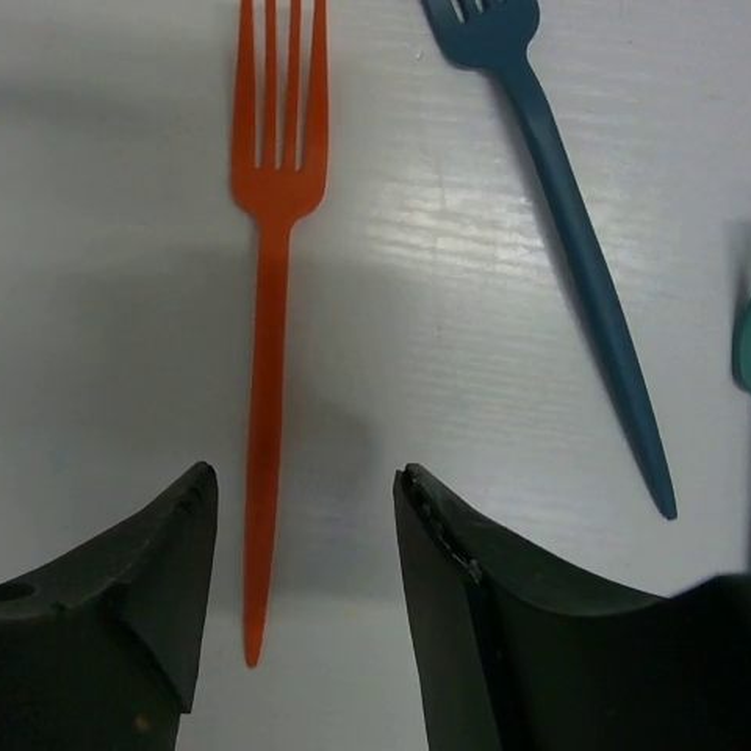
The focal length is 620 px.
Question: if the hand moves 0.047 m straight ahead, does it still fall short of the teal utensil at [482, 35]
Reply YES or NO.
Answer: YES

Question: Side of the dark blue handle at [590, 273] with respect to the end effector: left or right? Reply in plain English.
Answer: Looks like right.

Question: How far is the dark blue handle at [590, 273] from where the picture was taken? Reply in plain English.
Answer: Estimated at 0.148 m.

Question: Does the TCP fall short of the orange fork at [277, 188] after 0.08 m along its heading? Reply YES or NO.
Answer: NO

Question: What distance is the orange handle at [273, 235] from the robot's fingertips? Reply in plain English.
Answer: The gap is 0.058 m.

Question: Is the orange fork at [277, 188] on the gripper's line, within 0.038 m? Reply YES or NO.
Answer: NO

